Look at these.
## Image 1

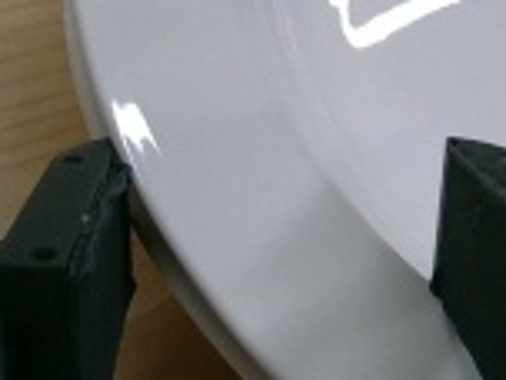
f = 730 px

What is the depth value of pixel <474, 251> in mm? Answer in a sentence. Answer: The distance from the camera to pixel <474, 251> comes out to 87 mm.
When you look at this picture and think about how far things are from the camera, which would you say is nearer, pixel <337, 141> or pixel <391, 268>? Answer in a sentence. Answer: Of pixel <391, 268> and pixel <337, 141>, the one nearer the lens is pixel <391, 268>.
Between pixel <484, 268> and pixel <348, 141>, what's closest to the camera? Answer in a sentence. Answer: Between pixel <484, 268> and pixel <348, 141>, the one more in the foreground is pixel <484, 268>.
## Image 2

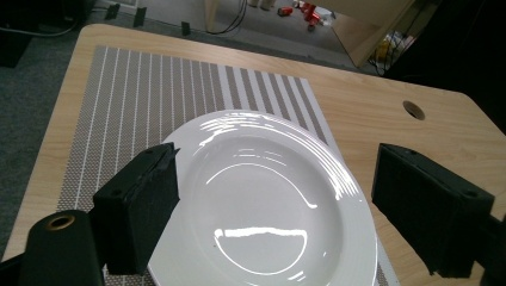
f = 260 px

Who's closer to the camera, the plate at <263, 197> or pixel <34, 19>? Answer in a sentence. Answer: Of the plate at <263, 197> and pixel <34, 19>, nearest the camera position is the plate at <263, 197>.
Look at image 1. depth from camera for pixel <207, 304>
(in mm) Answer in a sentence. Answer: Along the camera's viewing axis, pixel <207, 304> is 91 mm out.
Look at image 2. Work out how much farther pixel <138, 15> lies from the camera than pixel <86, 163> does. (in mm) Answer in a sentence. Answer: Compared with pixel <86, 163>, pixel <138, 15> is farther from the lens by 1234 mm.
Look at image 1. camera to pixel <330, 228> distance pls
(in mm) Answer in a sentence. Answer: The camera sees pixel <330, 228> at a depth of 98 mm.
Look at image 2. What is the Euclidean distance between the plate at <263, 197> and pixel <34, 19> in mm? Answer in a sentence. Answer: The 3D distance between the plate at <263, 197> and pixel <34, 19> comes to 1450 mm.
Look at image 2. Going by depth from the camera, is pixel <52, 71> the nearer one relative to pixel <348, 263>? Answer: no
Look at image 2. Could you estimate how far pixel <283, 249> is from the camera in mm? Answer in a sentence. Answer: The camera sees pixel <283, 249> at a depth of 238 mm.
